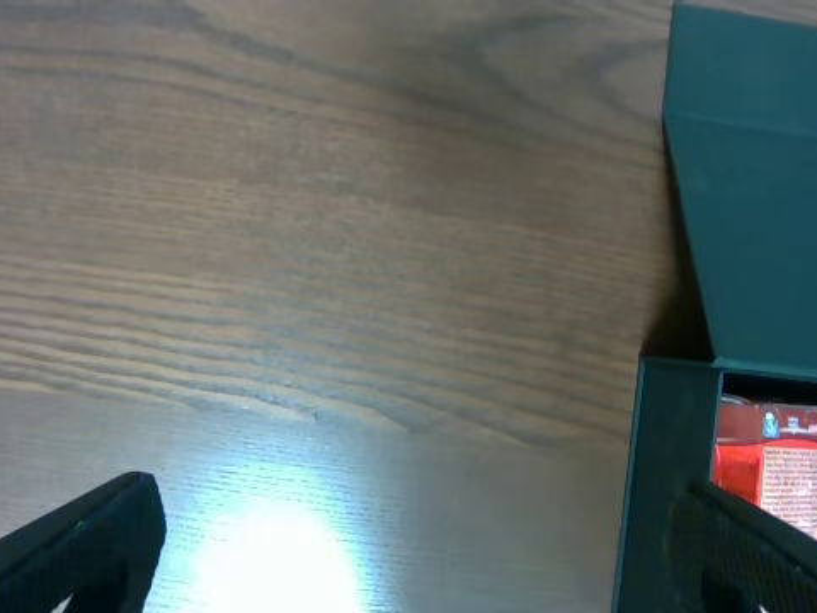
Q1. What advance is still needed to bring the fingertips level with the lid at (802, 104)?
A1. Around 33.2 cm.

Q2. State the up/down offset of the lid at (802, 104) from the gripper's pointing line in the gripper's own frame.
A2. 3.2 cm up.

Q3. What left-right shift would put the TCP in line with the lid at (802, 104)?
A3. 27.1 cm to the right.

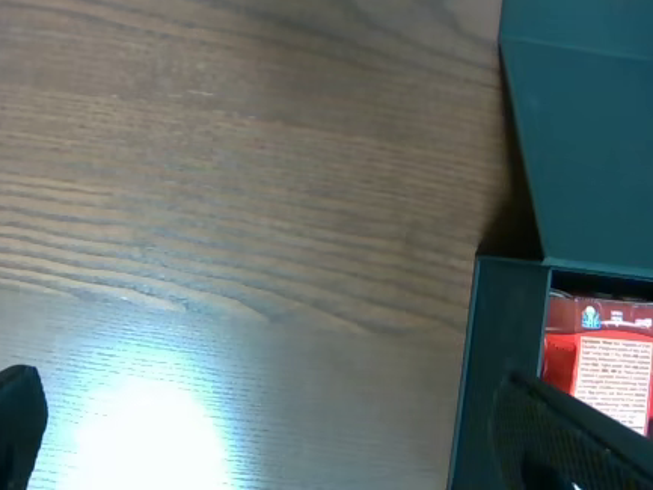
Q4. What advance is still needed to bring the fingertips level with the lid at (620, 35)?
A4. Around 32.6 cm.

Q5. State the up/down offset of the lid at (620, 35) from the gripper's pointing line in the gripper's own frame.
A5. 3.6 cm up.

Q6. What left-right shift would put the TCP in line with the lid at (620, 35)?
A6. 27.2 cm to the right.

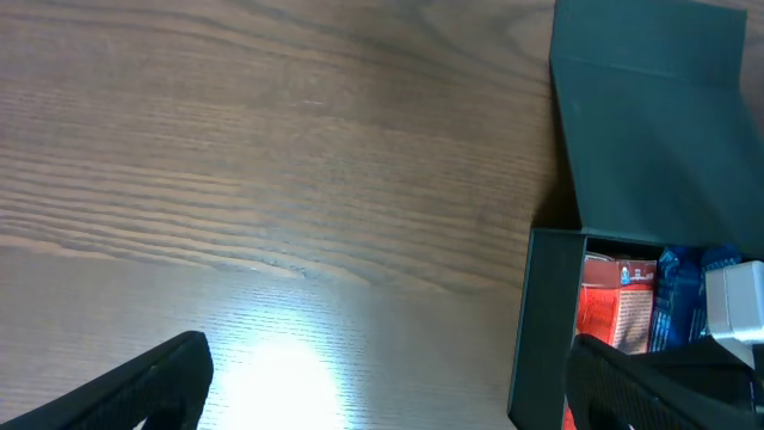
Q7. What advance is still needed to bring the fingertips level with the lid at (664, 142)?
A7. Around 26.3 cm.

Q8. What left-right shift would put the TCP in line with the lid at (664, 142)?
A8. 24.7 cm to the right.

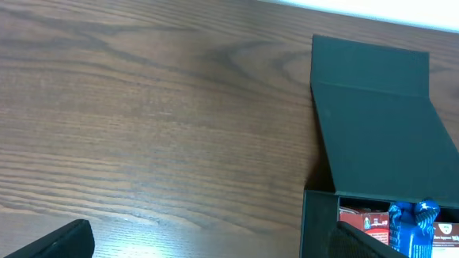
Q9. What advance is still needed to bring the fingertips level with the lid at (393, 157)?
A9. Around 22.4 cm.

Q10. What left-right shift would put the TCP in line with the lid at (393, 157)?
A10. 24.5 cm to the right.

